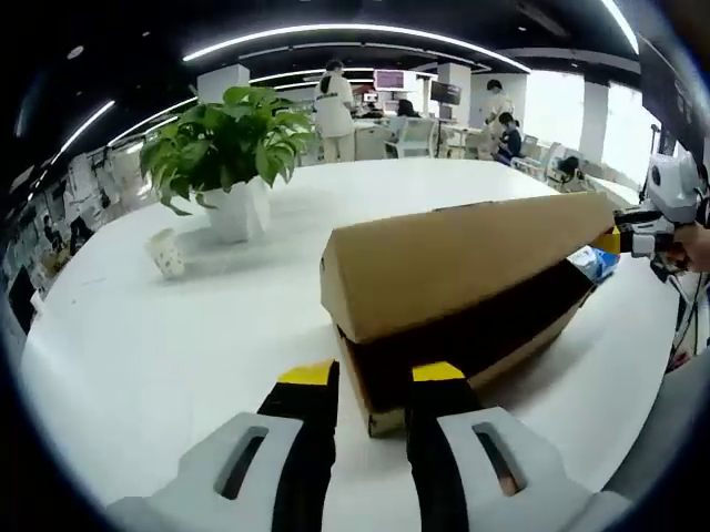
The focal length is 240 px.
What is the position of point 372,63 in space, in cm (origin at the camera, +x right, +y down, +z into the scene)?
(21.2, -544.2, 497.4)

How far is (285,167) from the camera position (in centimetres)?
38.5

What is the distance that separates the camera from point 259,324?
27.7cm

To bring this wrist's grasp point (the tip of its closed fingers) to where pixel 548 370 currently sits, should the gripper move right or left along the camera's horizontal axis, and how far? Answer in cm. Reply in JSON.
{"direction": "right", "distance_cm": 22.6}

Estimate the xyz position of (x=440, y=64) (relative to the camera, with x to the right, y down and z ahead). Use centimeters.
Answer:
(223.7, -562.3, 489.7)

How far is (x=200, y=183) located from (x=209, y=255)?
0.157 m

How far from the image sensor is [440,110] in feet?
10.478

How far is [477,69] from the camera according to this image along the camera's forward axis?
180.54 inches

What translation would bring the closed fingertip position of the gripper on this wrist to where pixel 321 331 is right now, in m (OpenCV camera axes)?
(-0.050, 0.041, 0.145)

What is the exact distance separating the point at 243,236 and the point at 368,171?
54.1cm

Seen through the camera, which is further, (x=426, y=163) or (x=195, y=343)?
(x=426, y=163)

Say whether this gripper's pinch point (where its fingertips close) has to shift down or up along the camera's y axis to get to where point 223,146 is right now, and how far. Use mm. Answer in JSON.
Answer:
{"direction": "up", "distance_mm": 233}

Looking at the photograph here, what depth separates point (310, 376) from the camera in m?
0.087

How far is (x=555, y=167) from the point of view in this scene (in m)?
3.187

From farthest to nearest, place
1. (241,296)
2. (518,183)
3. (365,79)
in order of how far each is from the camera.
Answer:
(365,79)
(518,183)
(241,296)

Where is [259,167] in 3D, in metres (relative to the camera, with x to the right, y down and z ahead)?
(-0.153, -0.129, 0.300)

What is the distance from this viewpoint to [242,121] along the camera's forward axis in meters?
0.307

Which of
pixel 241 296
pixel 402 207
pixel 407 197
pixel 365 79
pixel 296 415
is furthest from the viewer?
pixel 365 79

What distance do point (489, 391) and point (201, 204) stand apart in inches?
19.40

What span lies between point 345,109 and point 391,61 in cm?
477.0

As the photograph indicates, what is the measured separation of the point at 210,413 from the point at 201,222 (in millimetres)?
546

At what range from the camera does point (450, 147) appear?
151.96 inches

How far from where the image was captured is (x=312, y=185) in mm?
709

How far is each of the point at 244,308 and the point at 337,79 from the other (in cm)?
271.2

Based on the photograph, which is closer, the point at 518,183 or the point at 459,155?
the point at 518,183

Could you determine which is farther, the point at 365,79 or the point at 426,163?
the point at 365,79

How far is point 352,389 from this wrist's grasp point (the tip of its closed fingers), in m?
0.119
